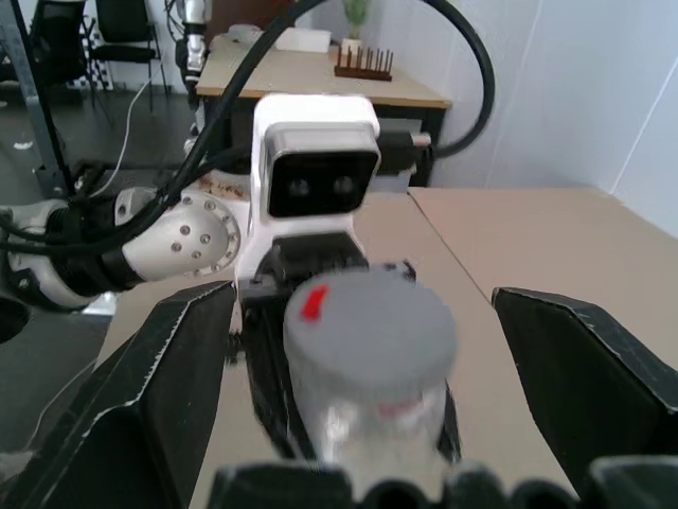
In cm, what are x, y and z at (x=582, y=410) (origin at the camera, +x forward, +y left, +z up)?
(7.2, -4.2, -2.7)

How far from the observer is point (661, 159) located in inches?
27.39

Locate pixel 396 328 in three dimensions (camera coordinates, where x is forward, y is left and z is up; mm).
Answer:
(106, -15, -18)

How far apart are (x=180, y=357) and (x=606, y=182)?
91.9 centimetres

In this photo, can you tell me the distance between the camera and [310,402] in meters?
0.104

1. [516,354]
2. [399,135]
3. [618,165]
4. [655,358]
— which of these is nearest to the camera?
[655,358]

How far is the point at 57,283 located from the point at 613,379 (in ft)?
0.942

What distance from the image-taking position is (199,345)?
7.8cm

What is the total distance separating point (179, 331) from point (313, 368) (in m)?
0.038

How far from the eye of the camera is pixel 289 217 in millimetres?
173

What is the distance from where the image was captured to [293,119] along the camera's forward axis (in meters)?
0.151

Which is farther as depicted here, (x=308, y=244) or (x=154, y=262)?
(x=154, y=262)

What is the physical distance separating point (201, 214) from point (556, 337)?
0.208 meters

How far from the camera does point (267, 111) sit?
0.500 feet

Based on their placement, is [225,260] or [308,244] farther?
[225,260]

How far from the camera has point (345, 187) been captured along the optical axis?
0.167m

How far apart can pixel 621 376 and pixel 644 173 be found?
2.755 ft

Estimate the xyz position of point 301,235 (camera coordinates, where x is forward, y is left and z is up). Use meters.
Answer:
(0.180, 0.015, 0.009)

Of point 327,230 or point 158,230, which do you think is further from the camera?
point 158,230

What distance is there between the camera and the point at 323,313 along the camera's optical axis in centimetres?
11.0

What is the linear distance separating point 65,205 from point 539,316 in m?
0.282

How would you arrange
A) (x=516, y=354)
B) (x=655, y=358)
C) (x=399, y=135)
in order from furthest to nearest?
1. (x=399, y=135)
2. (x=516, y=354)
3. (x=655, y=358)

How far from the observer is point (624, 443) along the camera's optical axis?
6.4 centimetres
